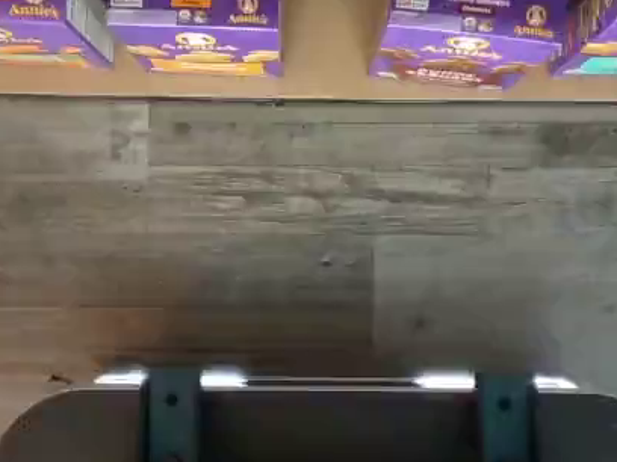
From the camera, how far is the surface at x=315, y=178? 38.5 in.
Can the camera see the floor right now? Yes or no? Yes.
For this image, determine the depth of the surface at x=138, y=200. 38.4 in.
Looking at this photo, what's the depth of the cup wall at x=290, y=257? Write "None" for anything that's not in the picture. None
